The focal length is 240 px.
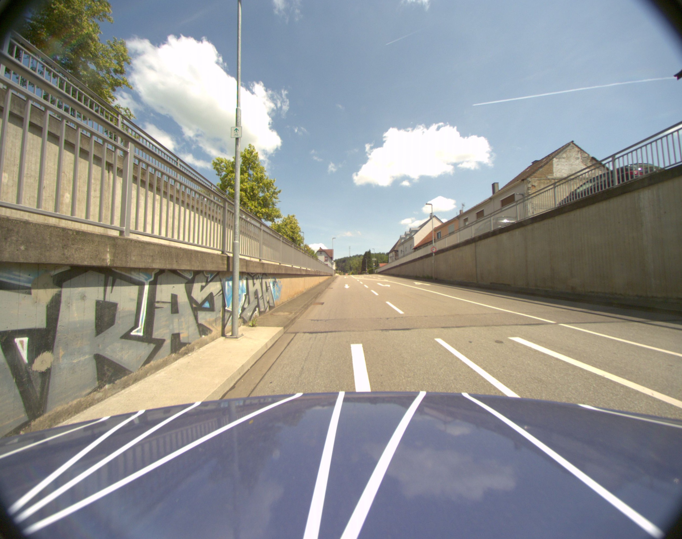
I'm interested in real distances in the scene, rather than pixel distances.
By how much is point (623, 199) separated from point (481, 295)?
6357 mm

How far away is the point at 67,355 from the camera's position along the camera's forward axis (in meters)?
2.29

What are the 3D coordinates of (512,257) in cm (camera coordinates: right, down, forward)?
(1009, -87, 1417)

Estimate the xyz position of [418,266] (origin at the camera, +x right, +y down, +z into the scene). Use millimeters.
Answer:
(10259, -802, 32428)

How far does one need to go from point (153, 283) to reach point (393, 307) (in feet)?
28.2

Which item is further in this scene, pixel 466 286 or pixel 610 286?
pixel 466 286

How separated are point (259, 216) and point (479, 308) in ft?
58.6

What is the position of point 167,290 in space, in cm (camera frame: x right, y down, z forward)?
(-263, 28, 360)

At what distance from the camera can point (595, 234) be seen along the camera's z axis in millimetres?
9485

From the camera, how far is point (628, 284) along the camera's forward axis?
331 inches

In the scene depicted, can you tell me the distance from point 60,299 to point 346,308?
28.5 feet

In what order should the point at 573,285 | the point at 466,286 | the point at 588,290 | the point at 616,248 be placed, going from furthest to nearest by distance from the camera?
the point at 466,286 > the point at 573,285 > the point at 588,290 > the point at 616,248

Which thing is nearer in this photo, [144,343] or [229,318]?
[144,343]

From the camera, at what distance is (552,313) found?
7.77m

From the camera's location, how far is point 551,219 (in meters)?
11.5

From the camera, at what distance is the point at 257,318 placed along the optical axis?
727cm

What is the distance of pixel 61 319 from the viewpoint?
2.25m

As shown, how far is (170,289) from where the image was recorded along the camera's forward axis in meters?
3.66

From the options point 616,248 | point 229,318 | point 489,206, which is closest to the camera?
point 229,318

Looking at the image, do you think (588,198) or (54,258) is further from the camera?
(588,198)

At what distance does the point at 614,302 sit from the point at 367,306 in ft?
29.2

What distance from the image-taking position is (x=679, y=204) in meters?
7.09

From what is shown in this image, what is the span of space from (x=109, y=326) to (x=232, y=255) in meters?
2.47
